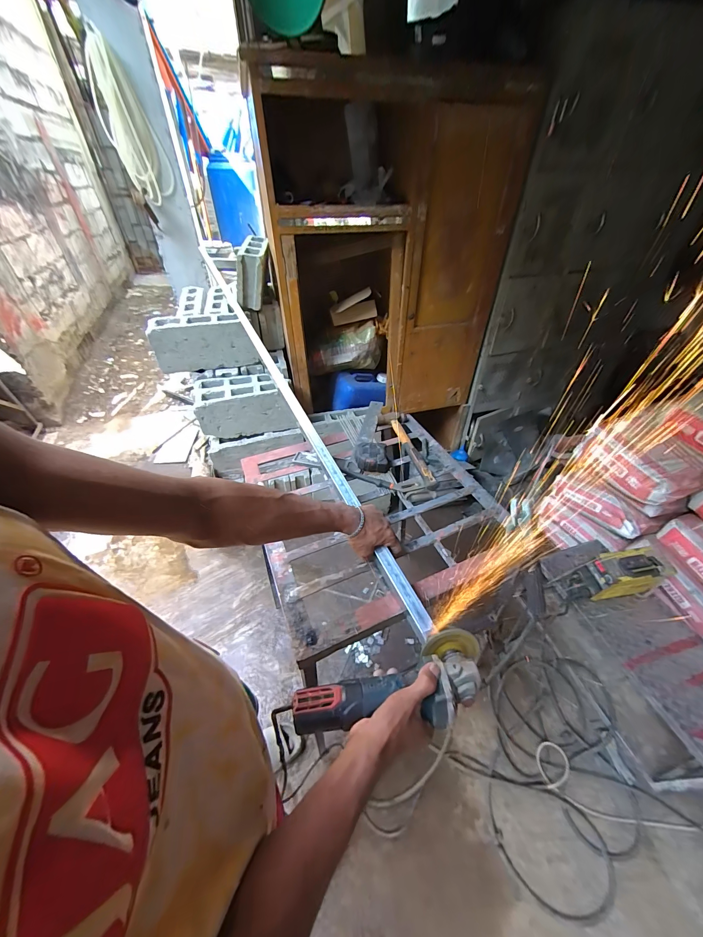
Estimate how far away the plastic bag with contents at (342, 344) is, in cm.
154.0
